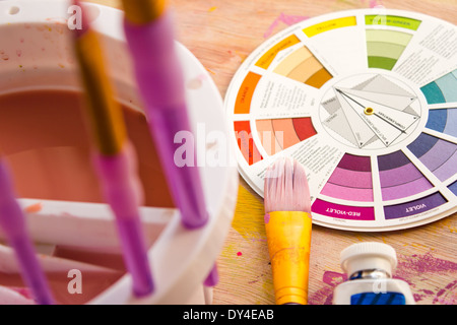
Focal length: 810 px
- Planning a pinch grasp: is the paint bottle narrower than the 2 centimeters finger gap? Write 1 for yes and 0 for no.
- 0
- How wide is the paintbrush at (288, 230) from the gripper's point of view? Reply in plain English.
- I'd say 2.0 centimeters.
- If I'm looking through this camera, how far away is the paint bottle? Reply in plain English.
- The depth is 32.9 centimeters.
